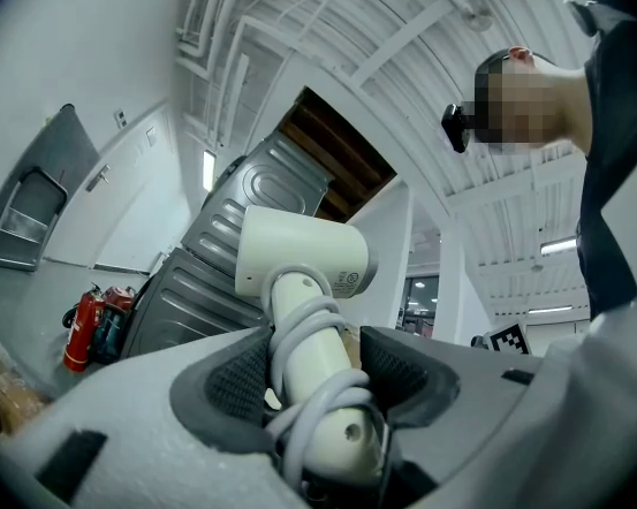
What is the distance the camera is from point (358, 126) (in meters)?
1.26

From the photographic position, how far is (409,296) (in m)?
5.91

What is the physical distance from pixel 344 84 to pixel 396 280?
1.58 meters

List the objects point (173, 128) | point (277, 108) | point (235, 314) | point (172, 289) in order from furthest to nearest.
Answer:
point (173, 128)
point (277, 108)
point (235, 314)
point (172, 289)

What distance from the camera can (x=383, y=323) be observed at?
3.817ft

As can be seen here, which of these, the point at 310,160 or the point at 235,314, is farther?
the point at 310,160

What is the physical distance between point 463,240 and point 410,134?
1435mm

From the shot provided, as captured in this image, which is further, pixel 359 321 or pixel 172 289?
pixel 359 321

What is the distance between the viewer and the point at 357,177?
6.025 feet

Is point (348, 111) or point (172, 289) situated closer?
point (172, 289)

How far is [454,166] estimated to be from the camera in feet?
4.67

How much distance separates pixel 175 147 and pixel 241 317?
2.90m

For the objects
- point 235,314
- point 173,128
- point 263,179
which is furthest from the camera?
point 173,128

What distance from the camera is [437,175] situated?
158.0 centimetres

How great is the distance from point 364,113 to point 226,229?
1385 mm

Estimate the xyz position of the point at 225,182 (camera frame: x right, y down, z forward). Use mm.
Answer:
(-433, -330, 703)

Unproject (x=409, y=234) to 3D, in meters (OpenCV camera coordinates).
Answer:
(0.828, -0.176, 1.469)

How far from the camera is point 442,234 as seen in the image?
195.3 centimetres

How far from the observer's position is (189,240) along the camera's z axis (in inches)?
23.66

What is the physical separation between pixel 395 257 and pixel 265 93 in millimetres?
2109

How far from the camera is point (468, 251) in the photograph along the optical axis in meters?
2.20

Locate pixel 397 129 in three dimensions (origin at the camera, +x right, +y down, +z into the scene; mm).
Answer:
(773, -1189, 1346)

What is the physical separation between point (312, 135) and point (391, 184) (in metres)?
1.09
